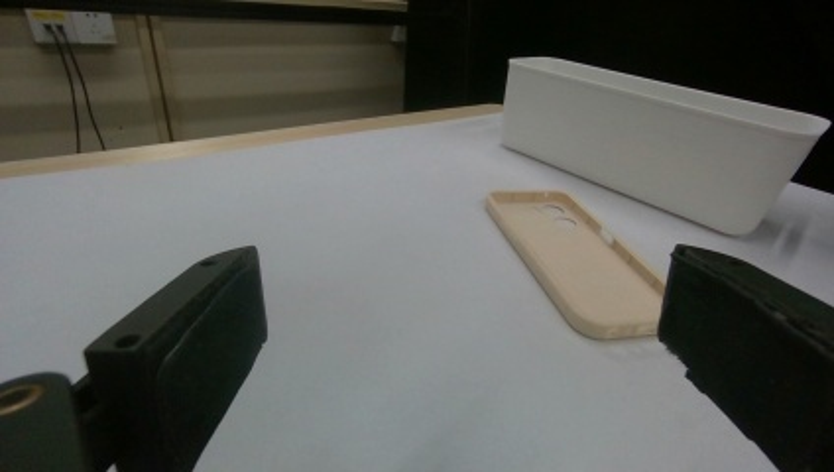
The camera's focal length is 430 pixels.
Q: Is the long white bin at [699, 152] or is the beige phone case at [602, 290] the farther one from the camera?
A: the long white bin
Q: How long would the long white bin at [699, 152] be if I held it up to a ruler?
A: about 25.4 centimeters
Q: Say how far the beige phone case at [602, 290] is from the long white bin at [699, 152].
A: about 17.0 centimeters
